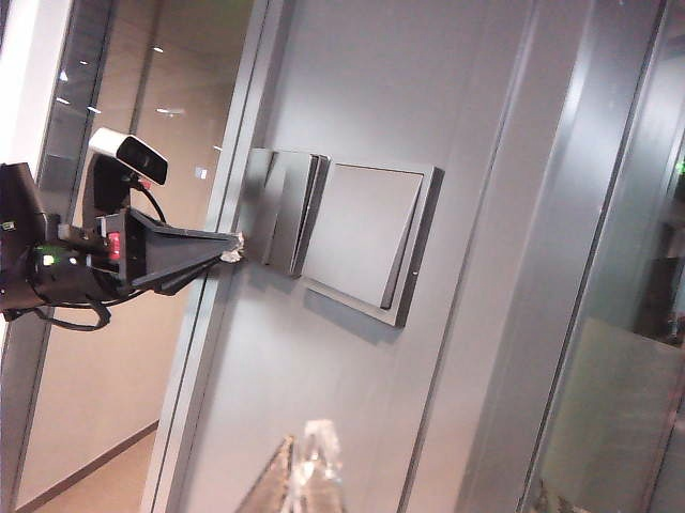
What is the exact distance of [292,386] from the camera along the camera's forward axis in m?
0.314

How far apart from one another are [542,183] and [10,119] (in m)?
1.272

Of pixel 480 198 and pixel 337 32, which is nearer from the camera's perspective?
pixel 480 198

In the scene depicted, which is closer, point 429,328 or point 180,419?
point 429,328

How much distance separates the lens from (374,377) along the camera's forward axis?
0.259 metres

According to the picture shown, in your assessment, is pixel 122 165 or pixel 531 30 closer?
pixel 531 30

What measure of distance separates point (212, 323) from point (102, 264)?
3.62 inches

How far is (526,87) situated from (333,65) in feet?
0.524

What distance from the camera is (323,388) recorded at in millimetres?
290

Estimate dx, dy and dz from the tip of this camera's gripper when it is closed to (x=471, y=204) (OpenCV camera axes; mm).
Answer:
(66, -61, 130)

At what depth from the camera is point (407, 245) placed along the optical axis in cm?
24.7

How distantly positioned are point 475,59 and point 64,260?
0.314 m

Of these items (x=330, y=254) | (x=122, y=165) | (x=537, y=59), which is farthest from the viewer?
(x=122, y=165)

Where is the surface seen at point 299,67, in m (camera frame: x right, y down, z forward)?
(-0.037, -0.140, 0.364)

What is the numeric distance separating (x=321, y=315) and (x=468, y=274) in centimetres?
11.1

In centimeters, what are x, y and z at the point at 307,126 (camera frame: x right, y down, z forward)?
(-2.9, -9.1, 34.5)

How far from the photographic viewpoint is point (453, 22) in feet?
0.845

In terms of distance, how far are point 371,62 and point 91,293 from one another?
266 millimetres

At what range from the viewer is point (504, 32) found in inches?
9.04

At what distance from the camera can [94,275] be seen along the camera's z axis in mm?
360

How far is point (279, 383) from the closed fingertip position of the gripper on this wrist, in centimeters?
23.7

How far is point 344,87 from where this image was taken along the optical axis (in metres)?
0.323

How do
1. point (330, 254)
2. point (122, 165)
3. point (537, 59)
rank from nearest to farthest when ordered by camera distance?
1. point (537, 59)
2. point (330, 254)
3. point (122, 165)

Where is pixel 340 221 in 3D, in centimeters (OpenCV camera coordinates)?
(-0.5, -2.0, 29.3)

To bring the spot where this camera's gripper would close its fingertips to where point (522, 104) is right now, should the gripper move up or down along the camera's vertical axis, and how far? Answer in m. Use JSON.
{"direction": "up", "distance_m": 0.103}

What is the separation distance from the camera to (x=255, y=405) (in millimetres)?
344

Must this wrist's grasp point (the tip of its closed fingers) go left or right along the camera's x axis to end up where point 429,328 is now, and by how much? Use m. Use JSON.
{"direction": "right", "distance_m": 0.048}
